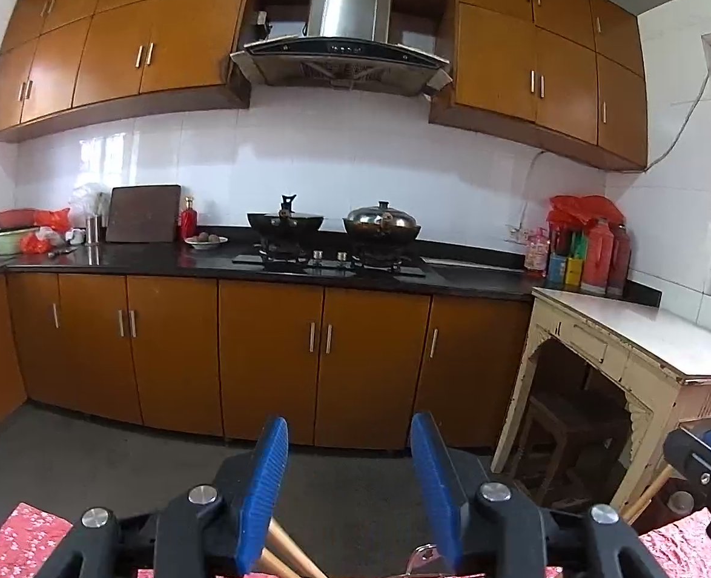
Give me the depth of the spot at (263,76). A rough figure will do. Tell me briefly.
The spot at (263,76) has a depth from the camera of 144 cm.
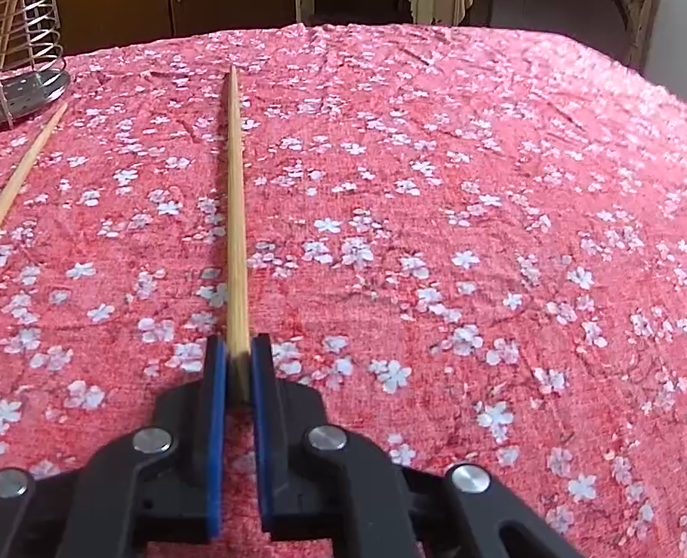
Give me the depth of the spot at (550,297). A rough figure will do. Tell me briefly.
The spot at (550,297) has a depth from the camera of 16 cm.
